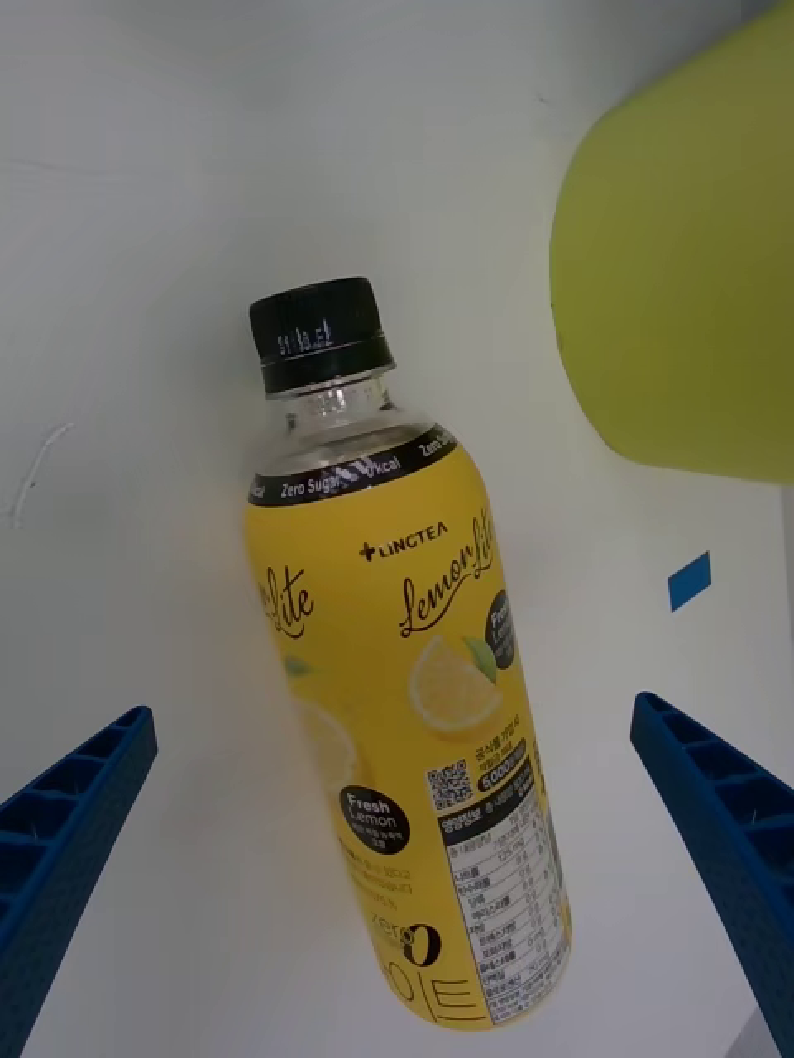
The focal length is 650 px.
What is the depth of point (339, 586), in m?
0.143
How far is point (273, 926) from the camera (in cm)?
20.5
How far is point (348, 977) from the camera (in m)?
0.225
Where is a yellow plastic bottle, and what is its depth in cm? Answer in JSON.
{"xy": [406, 693], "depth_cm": 15.0}
